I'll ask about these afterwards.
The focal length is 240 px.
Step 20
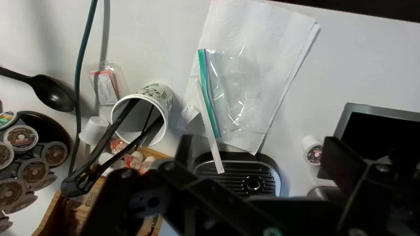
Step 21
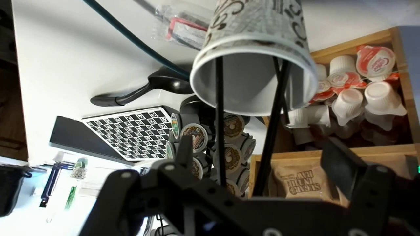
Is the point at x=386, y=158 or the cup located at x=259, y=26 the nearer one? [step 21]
cup located at x=259, y=26
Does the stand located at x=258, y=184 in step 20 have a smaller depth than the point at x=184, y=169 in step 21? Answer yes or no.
No.
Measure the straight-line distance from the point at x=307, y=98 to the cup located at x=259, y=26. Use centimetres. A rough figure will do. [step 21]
7
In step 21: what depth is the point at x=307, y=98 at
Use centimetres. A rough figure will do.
18
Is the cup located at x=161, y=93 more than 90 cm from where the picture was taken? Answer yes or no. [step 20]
No.
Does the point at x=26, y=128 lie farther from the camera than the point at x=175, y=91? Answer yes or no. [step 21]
Yes.
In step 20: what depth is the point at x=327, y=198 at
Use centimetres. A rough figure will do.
53
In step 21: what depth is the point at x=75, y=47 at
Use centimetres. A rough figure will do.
37
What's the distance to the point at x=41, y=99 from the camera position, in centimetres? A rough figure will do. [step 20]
49
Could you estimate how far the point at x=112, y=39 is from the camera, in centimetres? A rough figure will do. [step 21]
34
